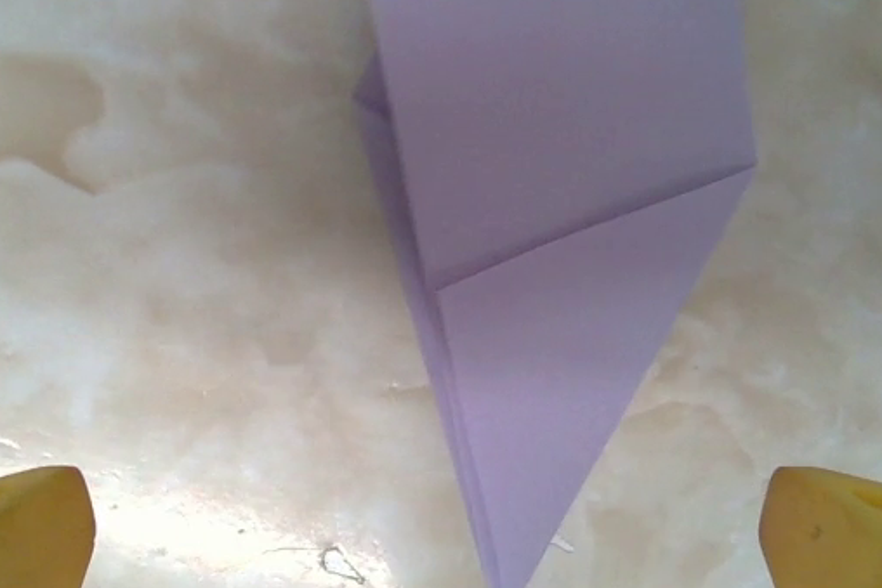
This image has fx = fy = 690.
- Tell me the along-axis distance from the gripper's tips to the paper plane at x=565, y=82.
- 3.9 inches
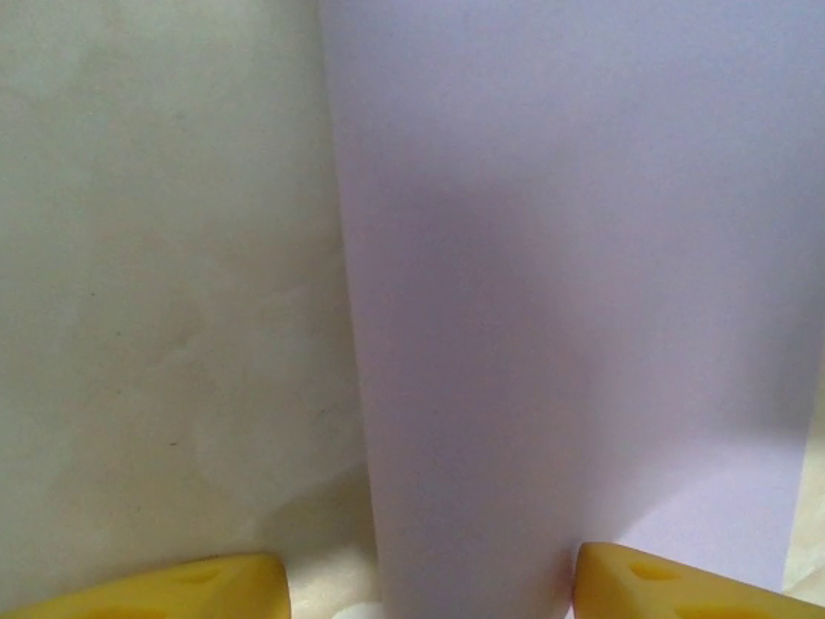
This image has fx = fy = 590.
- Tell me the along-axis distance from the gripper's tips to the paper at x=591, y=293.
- 0.4 inches
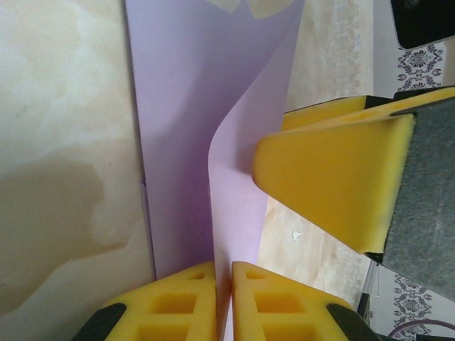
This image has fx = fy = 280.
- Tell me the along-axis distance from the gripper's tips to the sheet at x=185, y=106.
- 0.9 inches
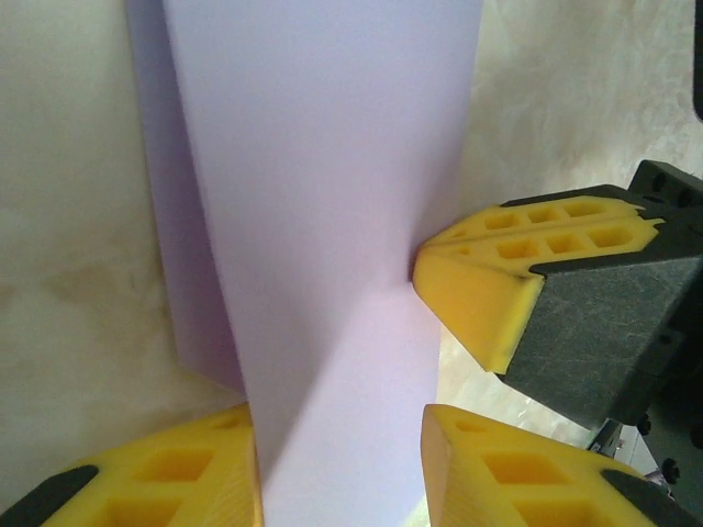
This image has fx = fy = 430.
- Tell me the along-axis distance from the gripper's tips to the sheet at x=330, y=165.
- 1.3 inches
